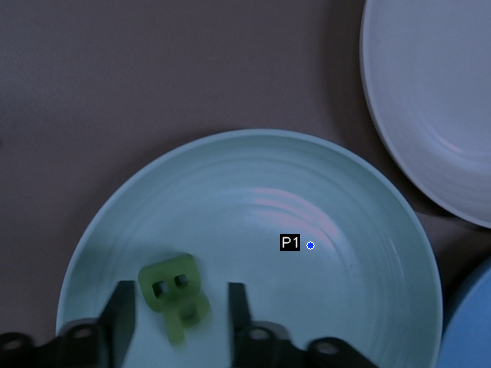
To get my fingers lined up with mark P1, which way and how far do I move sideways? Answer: 0.070 m to the right
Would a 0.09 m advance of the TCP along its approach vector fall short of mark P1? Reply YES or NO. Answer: NO
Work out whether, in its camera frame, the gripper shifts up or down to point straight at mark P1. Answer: up
